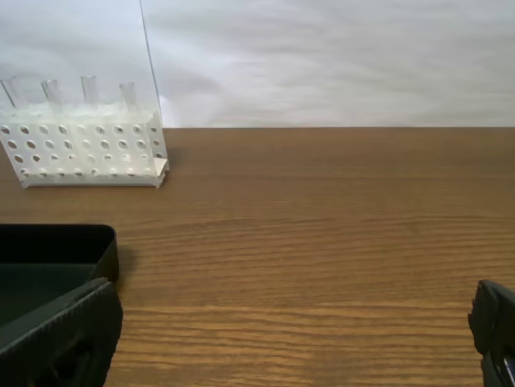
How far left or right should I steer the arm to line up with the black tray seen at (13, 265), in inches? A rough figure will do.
11 in left.
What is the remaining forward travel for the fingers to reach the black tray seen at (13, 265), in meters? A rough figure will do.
0.16 m.
